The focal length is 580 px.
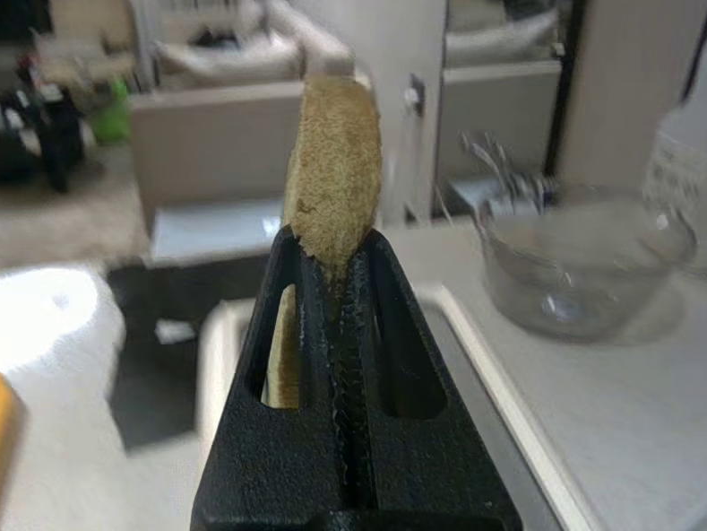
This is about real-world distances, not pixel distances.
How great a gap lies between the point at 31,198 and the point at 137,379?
8.782ft

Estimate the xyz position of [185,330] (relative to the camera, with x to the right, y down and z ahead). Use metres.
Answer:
(-0.150, 0.058, 0.503)

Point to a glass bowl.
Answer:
(579, 256)

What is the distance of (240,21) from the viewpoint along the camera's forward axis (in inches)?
125.25

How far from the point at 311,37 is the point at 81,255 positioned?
124.1 centimetres

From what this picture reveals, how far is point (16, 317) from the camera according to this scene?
20.36 inches

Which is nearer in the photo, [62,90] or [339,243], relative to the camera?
[339,243]

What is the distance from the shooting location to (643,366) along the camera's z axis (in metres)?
0.503

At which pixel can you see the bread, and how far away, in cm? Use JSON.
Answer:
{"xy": [334, 157], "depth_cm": 12.1}

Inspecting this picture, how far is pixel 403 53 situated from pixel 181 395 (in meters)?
1.526

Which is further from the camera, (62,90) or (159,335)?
(62,90)

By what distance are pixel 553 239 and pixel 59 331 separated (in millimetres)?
477

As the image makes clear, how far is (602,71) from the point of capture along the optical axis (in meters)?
0.862

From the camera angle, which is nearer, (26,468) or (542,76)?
(26,468)

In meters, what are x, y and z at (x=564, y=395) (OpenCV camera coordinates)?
(0.159, 0.099, 0.469)

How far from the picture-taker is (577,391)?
0.474 metres

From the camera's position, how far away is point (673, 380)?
1.605 feet

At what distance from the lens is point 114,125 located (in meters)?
3.234

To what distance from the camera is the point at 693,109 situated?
0.584m
